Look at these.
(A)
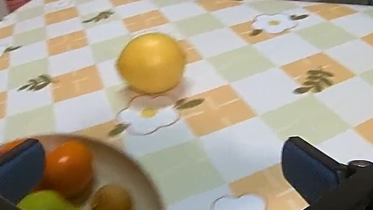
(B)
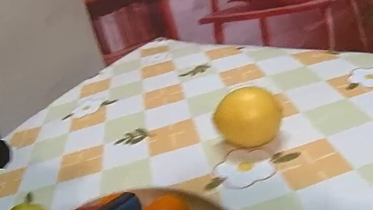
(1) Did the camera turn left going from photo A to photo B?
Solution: yes
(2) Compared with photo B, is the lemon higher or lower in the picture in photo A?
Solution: higher
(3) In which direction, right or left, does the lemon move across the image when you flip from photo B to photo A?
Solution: left
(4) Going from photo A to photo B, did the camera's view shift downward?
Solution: no
